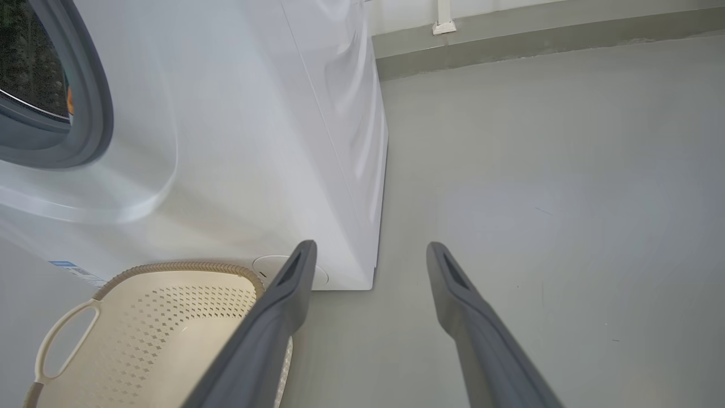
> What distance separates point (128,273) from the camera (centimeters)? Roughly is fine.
Approximately 39 cm
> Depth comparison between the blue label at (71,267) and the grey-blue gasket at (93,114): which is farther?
The blue label
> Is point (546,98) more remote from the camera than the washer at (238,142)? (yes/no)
Yes
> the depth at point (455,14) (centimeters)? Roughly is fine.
Approximately 90 cm
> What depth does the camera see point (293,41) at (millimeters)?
Approximately 206 mm
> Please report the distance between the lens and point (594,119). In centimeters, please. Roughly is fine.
Approximately 56 cm
